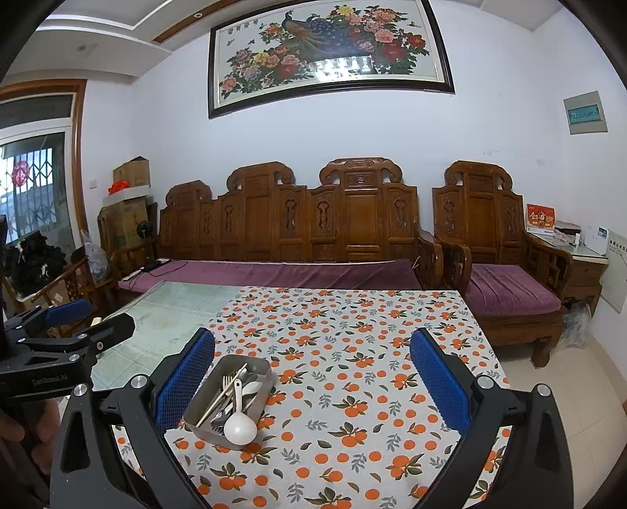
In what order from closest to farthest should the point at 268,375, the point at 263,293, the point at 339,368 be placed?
the point at 268,375 < the point at 339,368 < the point at 263,293

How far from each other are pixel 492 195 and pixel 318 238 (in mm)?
1204

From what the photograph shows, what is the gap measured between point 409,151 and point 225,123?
1351mm

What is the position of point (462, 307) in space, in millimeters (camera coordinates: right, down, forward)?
(497, 144, 678)

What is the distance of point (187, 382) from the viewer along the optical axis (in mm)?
83

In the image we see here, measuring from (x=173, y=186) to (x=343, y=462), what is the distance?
2.253 metres

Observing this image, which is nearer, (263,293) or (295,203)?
(263,293)

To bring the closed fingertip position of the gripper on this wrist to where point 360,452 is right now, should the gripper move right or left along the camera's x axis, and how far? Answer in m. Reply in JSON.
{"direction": "right", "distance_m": 0.079}

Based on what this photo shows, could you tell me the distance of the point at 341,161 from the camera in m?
1.432

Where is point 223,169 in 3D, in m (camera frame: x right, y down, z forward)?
(-0.676, -0.730, 1.666)

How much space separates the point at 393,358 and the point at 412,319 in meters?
0.191

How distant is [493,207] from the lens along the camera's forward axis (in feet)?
3.942

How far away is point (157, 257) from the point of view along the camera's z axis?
6.290 ft

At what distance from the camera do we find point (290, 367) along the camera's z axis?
1.731 ft

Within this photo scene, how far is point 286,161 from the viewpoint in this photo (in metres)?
1.535

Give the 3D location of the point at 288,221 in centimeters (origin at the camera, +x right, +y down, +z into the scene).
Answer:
(-15.8, -28.4, 157.8)

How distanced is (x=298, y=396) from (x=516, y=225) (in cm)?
163.6

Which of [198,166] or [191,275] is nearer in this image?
[191,275]

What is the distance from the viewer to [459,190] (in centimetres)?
126.1

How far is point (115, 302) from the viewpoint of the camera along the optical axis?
155.0 cm

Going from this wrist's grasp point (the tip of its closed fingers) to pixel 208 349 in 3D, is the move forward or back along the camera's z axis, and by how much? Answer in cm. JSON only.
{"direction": "back", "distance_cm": 2.4}

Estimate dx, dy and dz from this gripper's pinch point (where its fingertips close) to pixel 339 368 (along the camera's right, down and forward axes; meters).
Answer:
(0.062, 0.202, 0.385)

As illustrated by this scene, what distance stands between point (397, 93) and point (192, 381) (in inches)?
67.36

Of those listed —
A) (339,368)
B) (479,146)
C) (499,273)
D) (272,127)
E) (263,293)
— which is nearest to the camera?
(339,368)

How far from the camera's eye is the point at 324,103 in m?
1.341

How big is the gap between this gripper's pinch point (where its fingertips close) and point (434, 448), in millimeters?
374

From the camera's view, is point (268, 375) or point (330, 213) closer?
point (268, 375)
